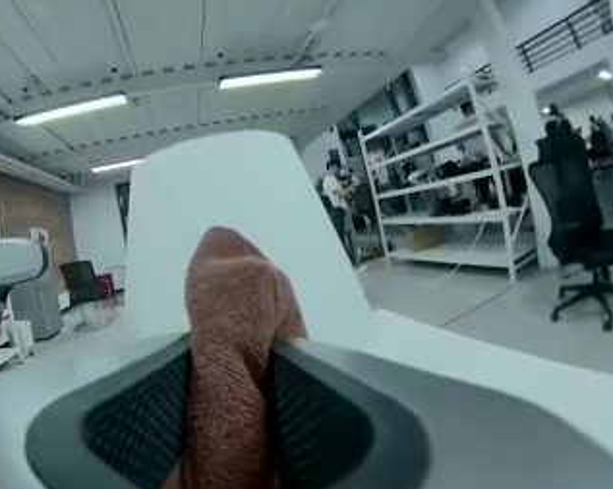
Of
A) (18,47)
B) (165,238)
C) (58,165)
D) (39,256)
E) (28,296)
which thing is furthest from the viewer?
(58,165)

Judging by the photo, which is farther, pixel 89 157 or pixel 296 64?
pixel 89 157

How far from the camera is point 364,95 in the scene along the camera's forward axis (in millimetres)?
4339

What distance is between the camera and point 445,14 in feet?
8.605

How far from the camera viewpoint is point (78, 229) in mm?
4020

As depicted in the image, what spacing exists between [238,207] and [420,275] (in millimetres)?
3554

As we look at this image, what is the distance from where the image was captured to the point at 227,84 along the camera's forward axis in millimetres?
2646

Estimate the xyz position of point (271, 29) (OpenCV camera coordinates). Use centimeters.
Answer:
(-25.7, -216.5, 248.5)

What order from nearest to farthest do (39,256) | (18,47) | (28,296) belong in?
1. (39,256)
2. (18,47)
3. (28,296)

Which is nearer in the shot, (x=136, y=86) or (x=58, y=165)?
(x=136, y=86)

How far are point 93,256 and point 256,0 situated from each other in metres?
4.595

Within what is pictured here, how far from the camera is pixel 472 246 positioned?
11.073 ft

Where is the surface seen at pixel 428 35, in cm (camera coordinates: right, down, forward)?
(158.5, -237.3, 296.7)

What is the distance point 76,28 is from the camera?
58.40 inches

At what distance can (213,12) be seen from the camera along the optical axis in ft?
6.436

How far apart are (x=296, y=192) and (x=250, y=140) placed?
50 mm

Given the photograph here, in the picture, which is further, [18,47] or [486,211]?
[486,211]

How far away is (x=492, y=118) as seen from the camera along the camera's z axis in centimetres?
256.8

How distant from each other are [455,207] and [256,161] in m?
3.534

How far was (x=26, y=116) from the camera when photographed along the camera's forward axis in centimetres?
182.0

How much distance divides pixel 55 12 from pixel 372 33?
10.873 feet

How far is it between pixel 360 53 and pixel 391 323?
12.620 feet

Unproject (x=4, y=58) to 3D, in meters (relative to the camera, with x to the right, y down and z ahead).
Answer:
(-2.589, -1.584, 1.357)
